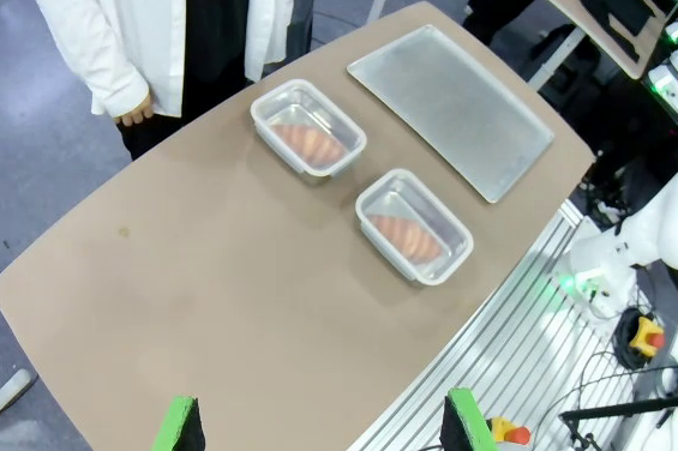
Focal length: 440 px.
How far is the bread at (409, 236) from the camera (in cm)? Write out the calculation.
True size ≈ 10.7 cm
Opposite edges: (388, 215), (432, 260)
Apparent size = √((432 - 388)² + (260 - 215)²) = 63 px
Depth = focal length × true size / apparent size = 440 × 10.7 / 63 = 74.7 cm
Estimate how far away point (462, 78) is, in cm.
88.6
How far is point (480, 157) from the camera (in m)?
0.826
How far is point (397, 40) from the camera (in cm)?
87.8
